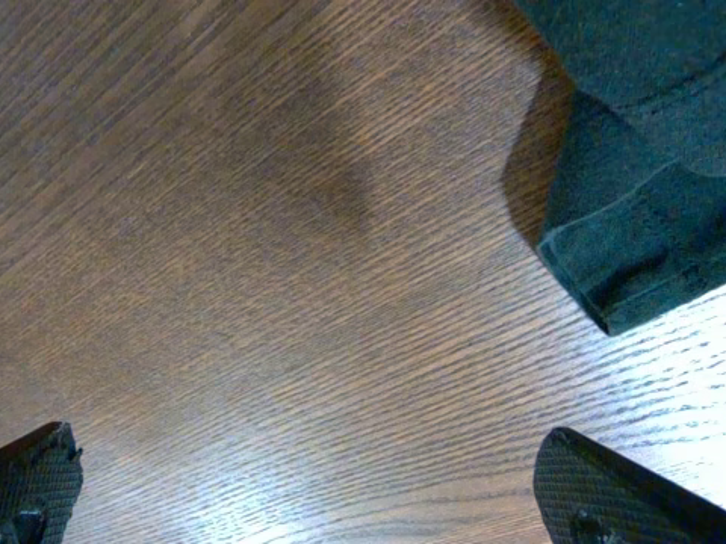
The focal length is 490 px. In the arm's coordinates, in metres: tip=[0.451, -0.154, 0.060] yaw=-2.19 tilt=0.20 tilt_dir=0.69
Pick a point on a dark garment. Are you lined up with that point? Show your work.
Dark garment: at (669, 224)
Where the gripper would land: (347, 306)
Gap right in the image ~ 0.082 m
Gap up in the image ~ 0.033 m
Image right, in the arm's axes = (cos(yaw), sin(yaw)) = (cos(-2.19), sin(-2.19)) = (-0.580, -0.814)
Image up, in the arm's axes = (-sin(yaw), cos(yaw)) = (0.814, -0.580)
Move = gap right * image right + gap up * image up = 0.082 * (-0.580, -0.814) + 0.033 * (0.814, -0.580) = (-0.021, -0.086) m
New position = tip + move = (0.451, -0.154) + (-0.021, -0.086) = (0.430, -0.240) m
Distance to move = sqrt((-0.021)**2 + (-0.086)**2) = 0.089 m
Lined up (within 0.02 m)? 0.089 >= 0.02, so no
